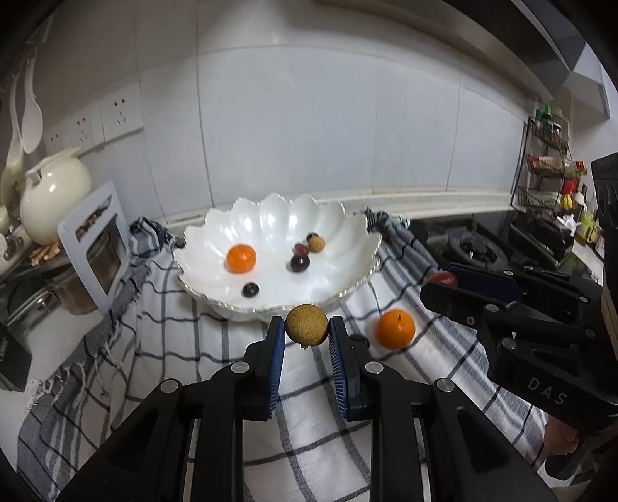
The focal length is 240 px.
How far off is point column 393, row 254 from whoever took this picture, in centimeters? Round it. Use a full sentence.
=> From where the picture was taken, point column 393, row 254 is about 38 cm away.
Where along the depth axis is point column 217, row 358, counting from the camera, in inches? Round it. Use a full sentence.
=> From where the picture was taken, point column 217, row 358 is about 9 in away.
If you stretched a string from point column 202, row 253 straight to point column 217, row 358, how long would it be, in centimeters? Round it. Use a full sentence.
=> Measured point to point, point column 202, row 253 and point column 217, row 358 are 16 cm apart.
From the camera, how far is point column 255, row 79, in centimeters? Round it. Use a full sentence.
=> Measured from the camera, point column 255, row 79 is 31 cm away.
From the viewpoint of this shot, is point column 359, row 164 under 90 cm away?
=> yes
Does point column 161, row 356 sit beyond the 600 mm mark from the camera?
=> no
